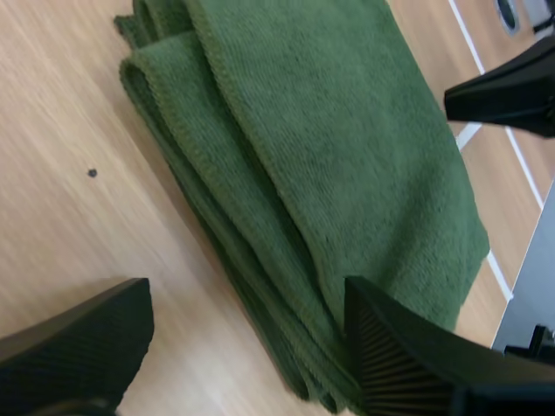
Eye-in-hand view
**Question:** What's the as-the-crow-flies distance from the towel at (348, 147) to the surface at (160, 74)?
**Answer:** 9.0 centimetres

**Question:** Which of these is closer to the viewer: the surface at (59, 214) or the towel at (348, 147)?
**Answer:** the surface at (59, 214)

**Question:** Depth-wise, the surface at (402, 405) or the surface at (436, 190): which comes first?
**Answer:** the surface at (402, 405)

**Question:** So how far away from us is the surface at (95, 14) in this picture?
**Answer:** 13.8 centimetres

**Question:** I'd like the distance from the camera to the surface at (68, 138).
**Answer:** 12.5 centimetres

